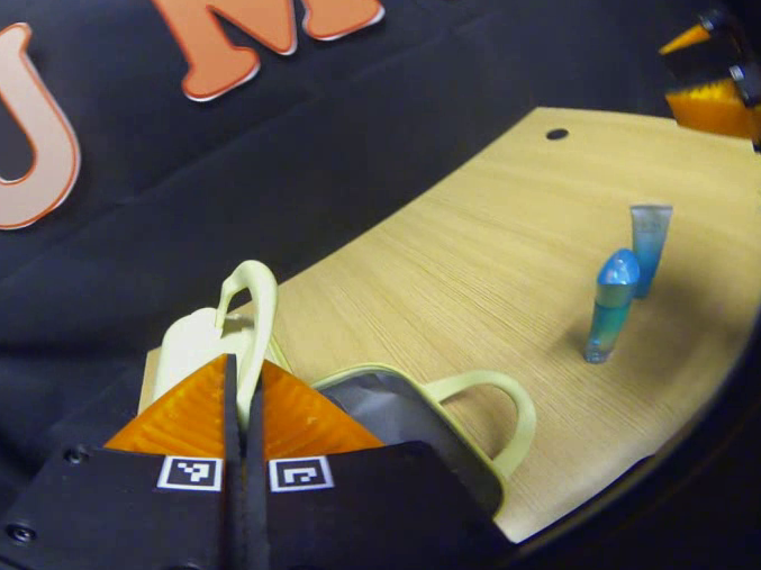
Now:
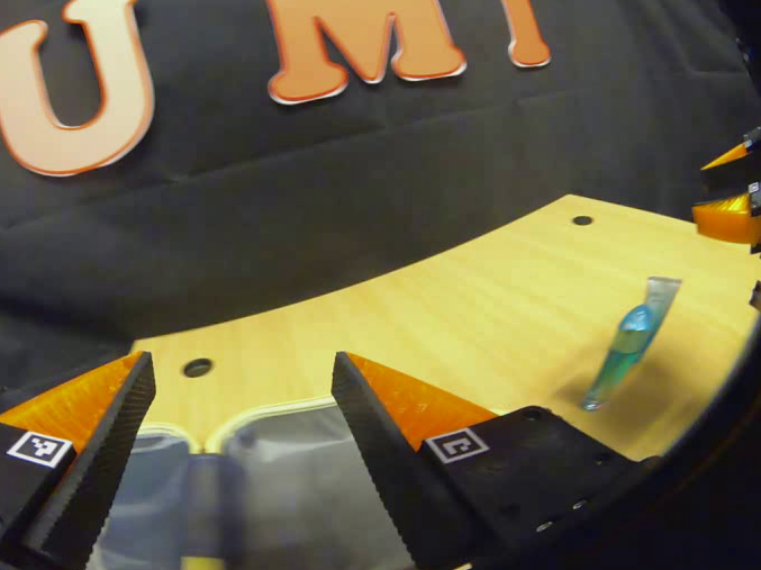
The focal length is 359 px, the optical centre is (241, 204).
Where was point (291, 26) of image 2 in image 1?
[186, 22]
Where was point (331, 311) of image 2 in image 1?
[317, 286]
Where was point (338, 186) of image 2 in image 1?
[286, 165]
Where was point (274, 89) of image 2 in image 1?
[188, 89]
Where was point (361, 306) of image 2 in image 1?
[345, 274]
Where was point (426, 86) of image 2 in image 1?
[347, 41]
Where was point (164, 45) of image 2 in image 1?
[69, 78]
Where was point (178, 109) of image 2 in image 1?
[102, 136]
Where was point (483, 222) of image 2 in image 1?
[452, 161]
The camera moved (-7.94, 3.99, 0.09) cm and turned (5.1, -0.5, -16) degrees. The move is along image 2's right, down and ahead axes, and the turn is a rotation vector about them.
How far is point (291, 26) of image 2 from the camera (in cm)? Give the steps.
Same point in image 1: (186, 22)
Lens distortion: too large to triangulate
Depth ≈ 52.7 cm
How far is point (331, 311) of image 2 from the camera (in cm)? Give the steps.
Same point in image 1: (317, 286)
Lens distortion: too large to triangulate
Depth ≈ 65.3 cm
